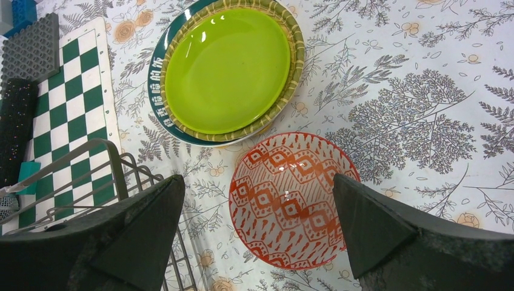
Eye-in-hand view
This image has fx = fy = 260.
**Pushing it toward the image centre, which direction does the dish rack at (x=120, y=162) go: left or right?**
Right.

**After exchanging the two side halves of this picture, would the right half contain the part of the dish rack at (x=120, y=162)?**
Yes.

